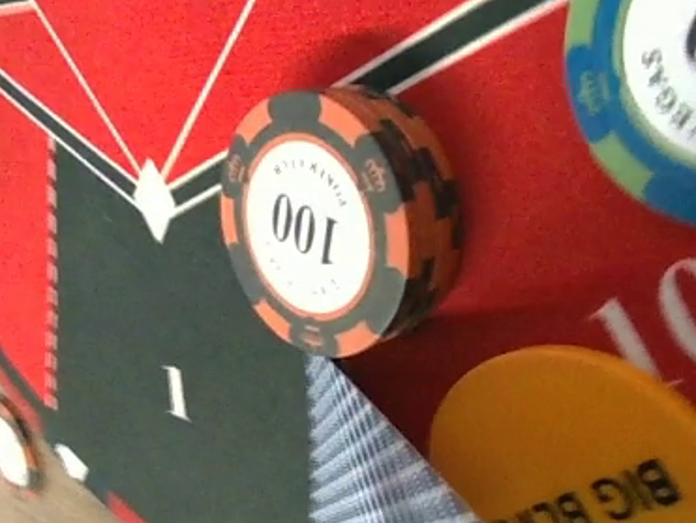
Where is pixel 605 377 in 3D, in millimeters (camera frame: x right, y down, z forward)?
(33, 15, 92)

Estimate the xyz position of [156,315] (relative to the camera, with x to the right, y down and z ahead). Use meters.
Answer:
(-0.044, 0.013, 0.172)

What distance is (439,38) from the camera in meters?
0.103

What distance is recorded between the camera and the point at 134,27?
0.502ft

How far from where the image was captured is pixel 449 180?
0.103 meters

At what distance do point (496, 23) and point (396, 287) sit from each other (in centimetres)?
3.7

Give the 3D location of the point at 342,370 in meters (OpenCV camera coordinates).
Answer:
(-0.001, 0.019, 0.129)

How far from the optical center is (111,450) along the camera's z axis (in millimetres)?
205

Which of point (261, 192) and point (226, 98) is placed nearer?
point (261, 192)

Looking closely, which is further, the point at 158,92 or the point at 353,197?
the point at 158,92

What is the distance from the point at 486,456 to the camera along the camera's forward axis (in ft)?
0.350

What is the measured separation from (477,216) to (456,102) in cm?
1.6

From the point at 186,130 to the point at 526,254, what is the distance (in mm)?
78

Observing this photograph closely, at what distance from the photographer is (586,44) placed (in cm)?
8.5

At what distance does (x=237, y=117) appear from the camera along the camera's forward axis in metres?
0.136

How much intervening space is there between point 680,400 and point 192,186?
0.101m

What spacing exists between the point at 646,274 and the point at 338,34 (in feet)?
0.194

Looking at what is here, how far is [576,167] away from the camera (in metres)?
0.092

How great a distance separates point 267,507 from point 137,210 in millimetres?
72

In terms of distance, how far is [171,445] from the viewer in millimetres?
180
